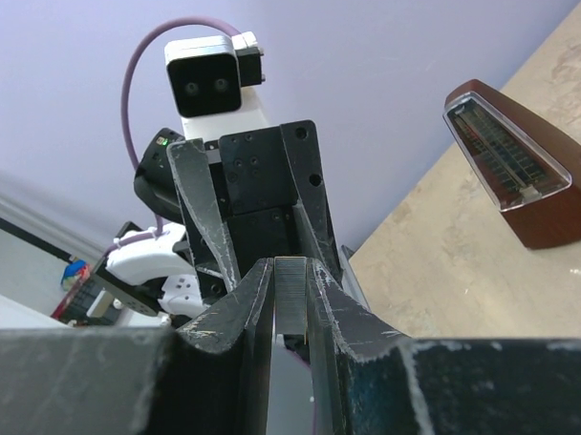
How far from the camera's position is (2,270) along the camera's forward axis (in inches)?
110.11

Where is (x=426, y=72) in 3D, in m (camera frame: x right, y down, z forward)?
(0.252, -0.268, 0.690)

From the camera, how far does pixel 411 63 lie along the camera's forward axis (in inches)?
26.87

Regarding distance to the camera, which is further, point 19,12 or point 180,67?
point 19,12

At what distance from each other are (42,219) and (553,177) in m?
0.84

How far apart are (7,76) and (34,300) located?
2758mm

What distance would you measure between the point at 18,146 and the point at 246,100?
0.65 m

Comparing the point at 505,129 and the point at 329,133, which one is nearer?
the point at 505,129

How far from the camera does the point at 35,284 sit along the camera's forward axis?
286.6 cm

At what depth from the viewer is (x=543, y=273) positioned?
1.368 ft

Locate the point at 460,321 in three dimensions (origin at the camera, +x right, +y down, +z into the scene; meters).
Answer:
(0.217, 0.134, 0.474)

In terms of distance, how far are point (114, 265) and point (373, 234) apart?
488 mm

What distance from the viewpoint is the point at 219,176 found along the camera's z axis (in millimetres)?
231

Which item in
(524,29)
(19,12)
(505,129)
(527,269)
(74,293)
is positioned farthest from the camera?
(74,293)

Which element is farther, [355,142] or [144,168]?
[355,142]

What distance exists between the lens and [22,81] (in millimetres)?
646

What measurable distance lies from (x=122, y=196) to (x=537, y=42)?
835 mm

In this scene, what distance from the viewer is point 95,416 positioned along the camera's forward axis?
3.0 cm

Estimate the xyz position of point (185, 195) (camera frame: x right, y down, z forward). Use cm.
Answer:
(-5.9, -1.3, 21.1)

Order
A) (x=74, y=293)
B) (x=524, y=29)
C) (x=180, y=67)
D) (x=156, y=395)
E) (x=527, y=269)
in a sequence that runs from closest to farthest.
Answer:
(x=156, y=395), (x=180, y=67), (x=527, y=269), (x=524, y=29), (x=74, y=293)

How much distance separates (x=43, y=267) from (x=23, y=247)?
8.39 inches

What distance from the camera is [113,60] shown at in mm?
645

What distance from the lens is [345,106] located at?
70.4 cm
